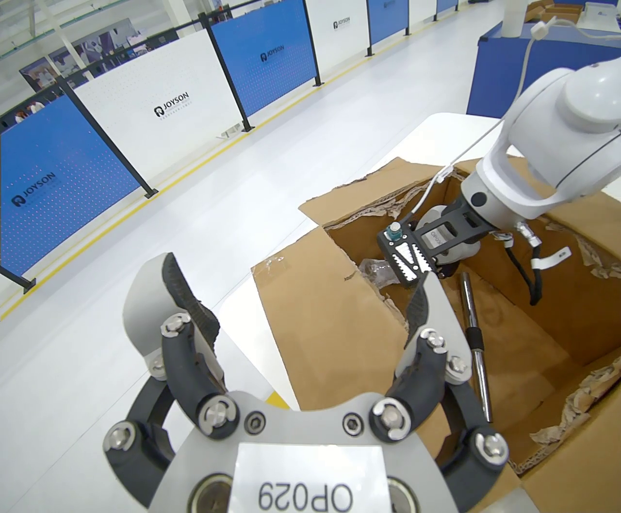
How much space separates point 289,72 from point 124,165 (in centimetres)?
225.9

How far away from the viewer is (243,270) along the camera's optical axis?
1419mm

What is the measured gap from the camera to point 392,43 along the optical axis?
3706 millimetres

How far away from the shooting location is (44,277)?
1.962 metres

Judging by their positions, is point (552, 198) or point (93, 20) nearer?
point (552, 198)

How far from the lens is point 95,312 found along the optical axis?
1532mm

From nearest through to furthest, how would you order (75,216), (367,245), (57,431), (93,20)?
(367,245) < (57,431) < (75,216) < (93,20)

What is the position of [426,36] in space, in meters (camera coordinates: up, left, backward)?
(3.692, -2.117, -3.578)

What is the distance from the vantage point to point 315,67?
3.071m

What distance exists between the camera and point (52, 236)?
1.960 meters

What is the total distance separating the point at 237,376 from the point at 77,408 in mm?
916

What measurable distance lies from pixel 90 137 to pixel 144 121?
1.538 feet

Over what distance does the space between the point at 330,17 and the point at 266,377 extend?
4.159m

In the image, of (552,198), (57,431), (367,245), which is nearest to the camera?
(552,198)

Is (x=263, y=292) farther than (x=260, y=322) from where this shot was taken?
No

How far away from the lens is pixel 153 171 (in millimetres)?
2314

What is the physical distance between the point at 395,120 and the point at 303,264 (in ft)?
7.780

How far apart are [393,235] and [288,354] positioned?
16.1 centimetres

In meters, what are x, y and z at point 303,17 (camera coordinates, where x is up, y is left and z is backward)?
(2.899, -0.063, -2.618)

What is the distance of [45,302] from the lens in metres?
1.749

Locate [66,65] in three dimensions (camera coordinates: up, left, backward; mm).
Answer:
(3890, 4680, -4110)

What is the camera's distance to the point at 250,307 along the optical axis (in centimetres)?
46.3

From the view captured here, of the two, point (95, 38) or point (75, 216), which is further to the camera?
point (95, 38)
